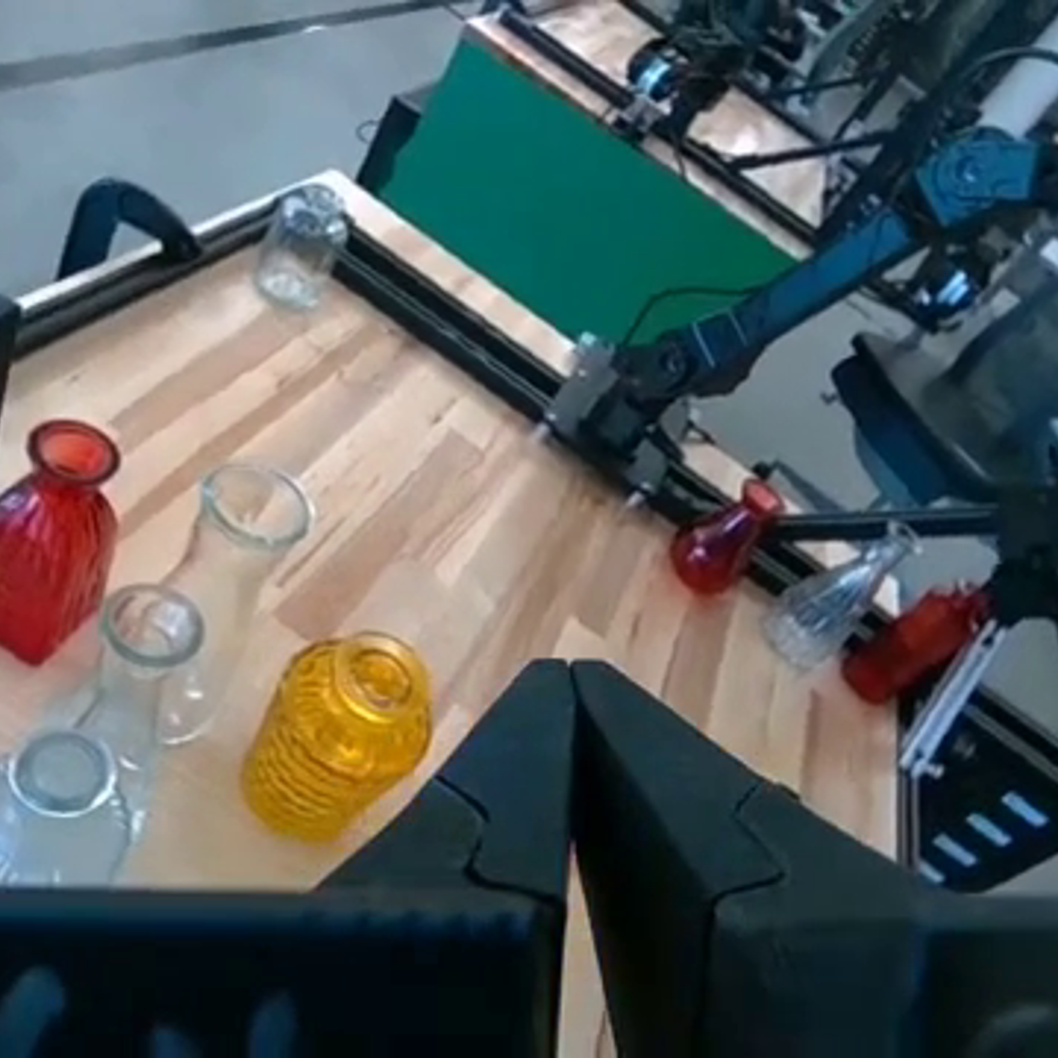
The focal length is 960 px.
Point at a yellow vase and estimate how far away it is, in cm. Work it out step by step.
Pixel: (345, 736)
Edge pixels: (273, 703), (410, 771)
Span in pixels = sqrt((410 - 273)**2 + (771 - 703)**2) = 153 px
Physical span ~ 6.6 cm
Depth = focal length * physical span / span in pixels = 960 * 6.6 / 153 = 41.4 cm
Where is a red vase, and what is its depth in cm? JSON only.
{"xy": [30, 577], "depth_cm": 41.8}
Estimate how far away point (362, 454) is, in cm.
73.8
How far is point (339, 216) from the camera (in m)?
0.788
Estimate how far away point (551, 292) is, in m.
1.872
